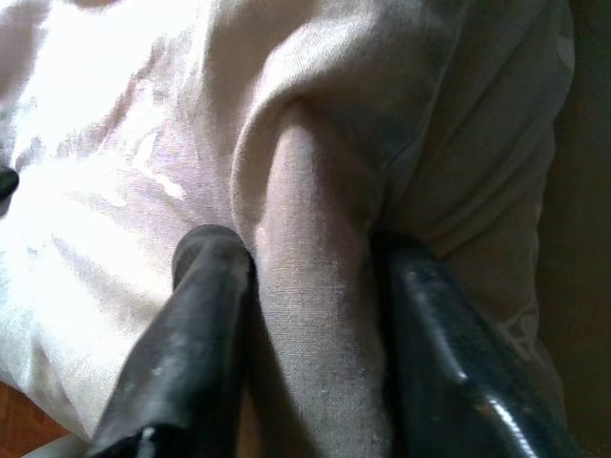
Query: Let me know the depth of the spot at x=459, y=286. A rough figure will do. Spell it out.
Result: Seven centimetres
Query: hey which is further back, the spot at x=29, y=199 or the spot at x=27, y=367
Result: The spot at x=29, y=199
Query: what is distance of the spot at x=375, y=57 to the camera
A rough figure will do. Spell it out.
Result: Seven centimetres
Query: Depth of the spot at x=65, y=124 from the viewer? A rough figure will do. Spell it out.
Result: Nineteen centimetres
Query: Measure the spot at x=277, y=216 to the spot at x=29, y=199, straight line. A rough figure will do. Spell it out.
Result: Nineteen centimetres
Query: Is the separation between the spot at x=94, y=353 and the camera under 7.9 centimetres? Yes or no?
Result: No
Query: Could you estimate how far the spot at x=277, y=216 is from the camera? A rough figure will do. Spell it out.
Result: Seven centimetres
